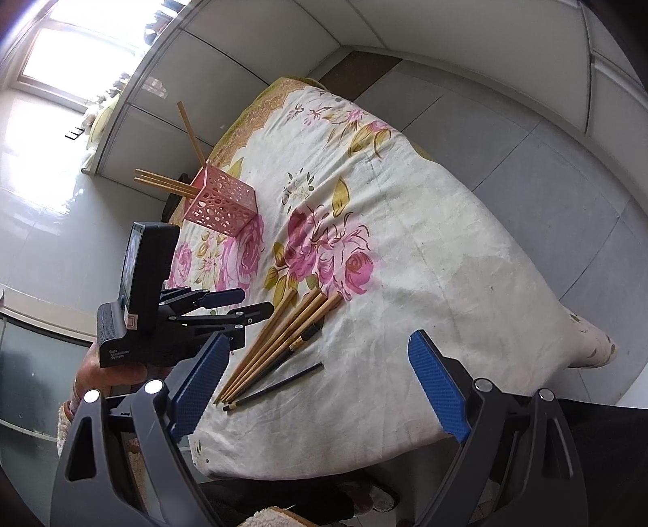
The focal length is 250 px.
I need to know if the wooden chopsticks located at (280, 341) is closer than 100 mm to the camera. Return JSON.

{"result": false}

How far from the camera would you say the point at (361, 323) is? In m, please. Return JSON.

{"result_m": 0.214}

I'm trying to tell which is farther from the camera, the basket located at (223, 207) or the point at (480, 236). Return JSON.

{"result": "basket located at (223, 207)"}

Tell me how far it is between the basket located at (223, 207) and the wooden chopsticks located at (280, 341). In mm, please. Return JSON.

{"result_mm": 218}

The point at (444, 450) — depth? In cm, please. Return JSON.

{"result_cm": 36.7}

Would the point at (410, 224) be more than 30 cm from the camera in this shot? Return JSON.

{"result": false}

